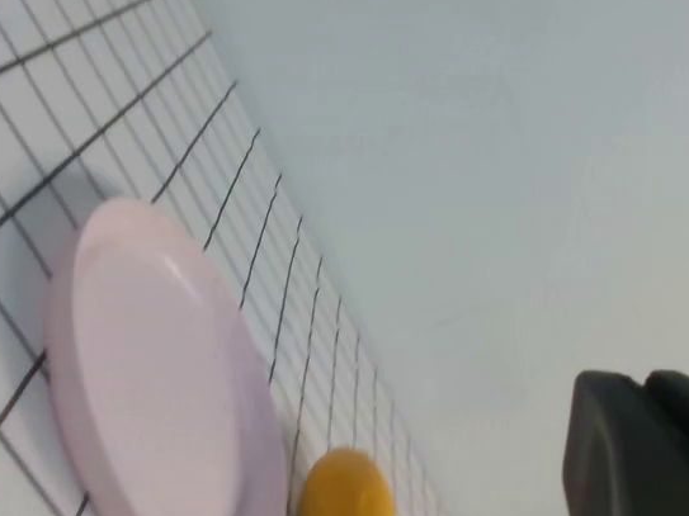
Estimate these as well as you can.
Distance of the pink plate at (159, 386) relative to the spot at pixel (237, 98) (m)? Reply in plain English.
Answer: As the crow flies, the spot at pixel (237, 98) to the pink plate at (159, 386) is 0.409 metres.
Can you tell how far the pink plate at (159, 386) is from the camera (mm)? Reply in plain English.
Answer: In camera coordinates, the pink plate at (159, 386) has a depth of 356 millimetres.
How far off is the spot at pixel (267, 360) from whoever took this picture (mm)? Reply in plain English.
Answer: From where the picture was taken, the spot at pixel (267, 360) is about 512 millimetres away.
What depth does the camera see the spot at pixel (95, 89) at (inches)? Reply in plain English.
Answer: In this image, the depth of the spot at pixel (95, 89) is roughly 16.8 inches.
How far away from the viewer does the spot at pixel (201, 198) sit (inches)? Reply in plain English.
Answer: Looking through the camera, the spot at pixel (201, 198) is about 20.3 inches away.
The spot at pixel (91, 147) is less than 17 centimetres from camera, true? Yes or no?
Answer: no
